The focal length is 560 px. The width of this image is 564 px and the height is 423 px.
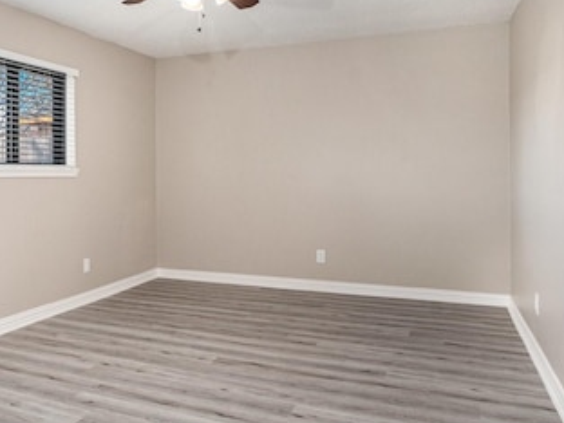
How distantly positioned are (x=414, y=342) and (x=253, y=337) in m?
1.07

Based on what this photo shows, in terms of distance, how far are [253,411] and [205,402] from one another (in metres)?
0.26

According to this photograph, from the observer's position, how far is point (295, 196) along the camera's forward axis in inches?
223

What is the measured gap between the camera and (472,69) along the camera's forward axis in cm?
518

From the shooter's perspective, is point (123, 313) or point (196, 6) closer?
point (196, 6)

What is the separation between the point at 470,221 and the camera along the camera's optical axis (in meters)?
5.30

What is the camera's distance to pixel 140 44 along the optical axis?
5191mm

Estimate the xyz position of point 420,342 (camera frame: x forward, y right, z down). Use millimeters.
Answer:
(4107, 880, 864)

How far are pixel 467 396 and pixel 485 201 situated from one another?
2446 mm

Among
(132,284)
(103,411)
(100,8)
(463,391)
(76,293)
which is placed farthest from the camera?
(132,284)

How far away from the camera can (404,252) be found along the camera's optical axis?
5451 millimetres

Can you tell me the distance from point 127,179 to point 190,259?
3.73 feet

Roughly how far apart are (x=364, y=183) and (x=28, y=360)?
339cm

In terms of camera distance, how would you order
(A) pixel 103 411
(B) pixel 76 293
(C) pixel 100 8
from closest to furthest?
(A) pixel 103 411 < (C) pixel 100 8 < (B) pixel 76 293

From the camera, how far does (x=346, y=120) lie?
549cm

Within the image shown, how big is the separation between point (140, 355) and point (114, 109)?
2622mm

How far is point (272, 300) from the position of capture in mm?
5168

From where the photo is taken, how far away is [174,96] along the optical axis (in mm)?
5895

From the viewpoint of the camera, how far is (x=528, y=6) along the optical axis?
404cm

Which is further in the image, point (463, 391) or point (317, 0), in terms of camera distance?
point (317, 0)

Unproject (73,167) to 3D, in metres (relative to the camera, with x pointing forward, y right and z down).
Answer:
(4.61, -1.81, -0.38)

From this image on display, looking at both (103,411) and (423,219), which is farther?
(423,219)

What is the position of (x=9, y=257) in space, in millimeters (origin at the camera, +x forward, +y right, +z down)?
(3927, -2030, 354)
